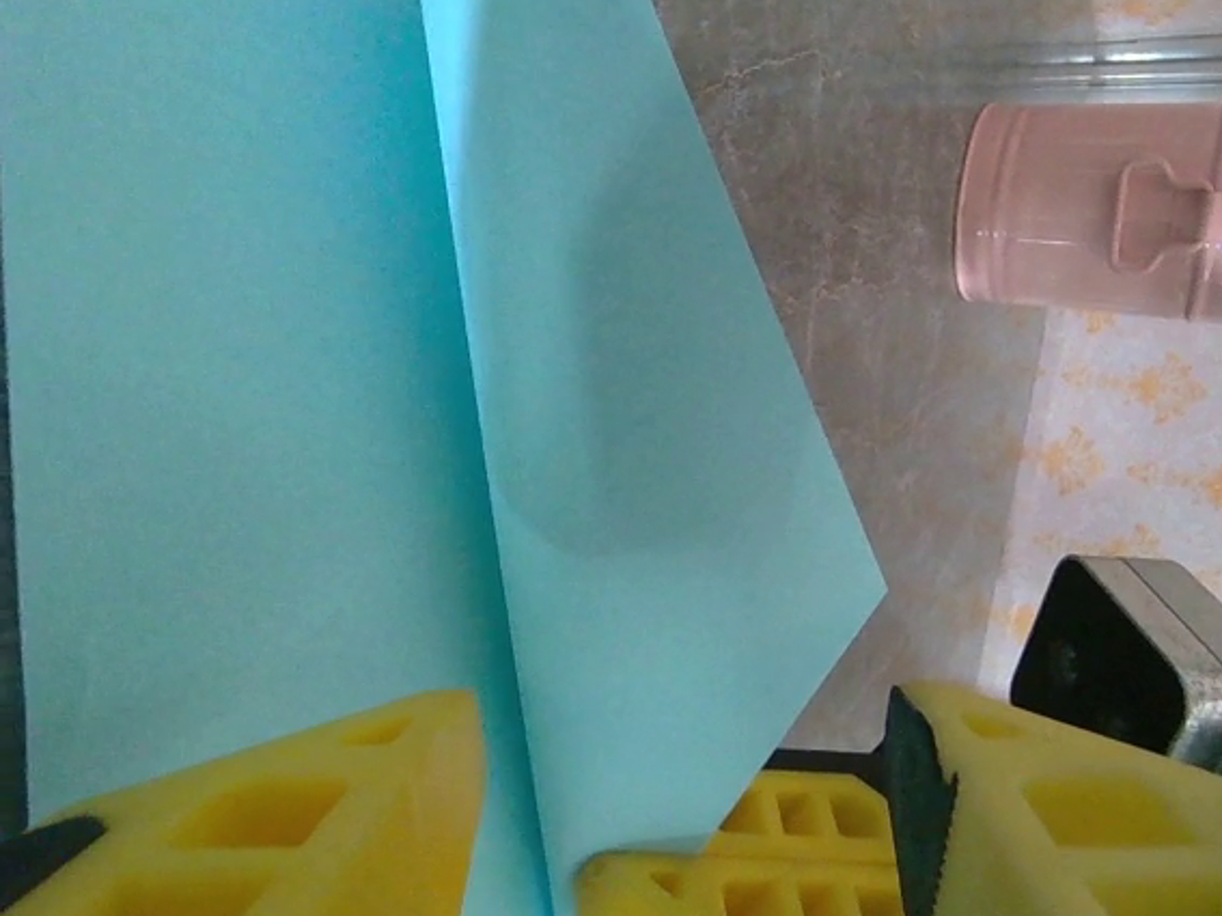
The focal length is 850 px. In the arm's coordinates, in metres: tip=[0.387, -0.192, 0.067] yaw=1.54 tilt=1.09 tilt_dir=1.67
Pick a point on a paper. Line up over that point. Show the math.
Paper: at (251, 498)
Spot straight below the gripper: (360, 612)
Gap right in the image ≈ -0.012 m
Gap up in the image ≈ 0.023 m
Image right, in the arm's axes = (cos(yaw), sin(yaw)) = (cos(1.54), sin(1.54)) = (0.031, 1.000)
Image up, in the arm's axes = (-sin(yaw), cos(yaw)) = (-1.000, 0.031)
Move = gap right × image right + gap up × image up = -0.012 × (0.031, 1.000) + 0.023 × (-1.000, 0.031) = (-0.023, -0.011) m
Goal = tip + move = (0.387, -0.192) + (-0.023, -0.011) = (0.364, -0.203) m
Distance to move = √((-0.023)² + (-0.011)²) = 0.025 m
Lined up before the move (within 0.02 m)? 0.025 ≥ 0.02, so no
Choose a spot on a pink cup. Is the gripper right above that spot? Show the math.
Pink cup: at (1093, 207)
Spot straight below the gripper: (360, 612)
Gap right in the image ≈ 0.318 m
Gap up in the image ≈ 0.026 m
Image right, in the arm's axes = (cos(yaw), sin(yaw)) = (cos(1.54), sin(1.54)) = (0.031, 1.000)
Image up, in the arm's axes = (-sin(yaw), cos(yaw)) = (-1.000, 0.031)
Move = gap right × image right + gap up × image up = 0.318 × (0.031, 1.000) + 0.026 × (-1.000, 0.031) = (-0.016, 0.319) m
Goal = tip + move = (0.387, -0.192) + (-0.016, 0.319) = (0.371, 0.127) m
Distance to move = √((-0.016)² + 0.319²) = 0.319 m
Lined up (within 0.02 m)? 0.319 ≥ 0.02, so no
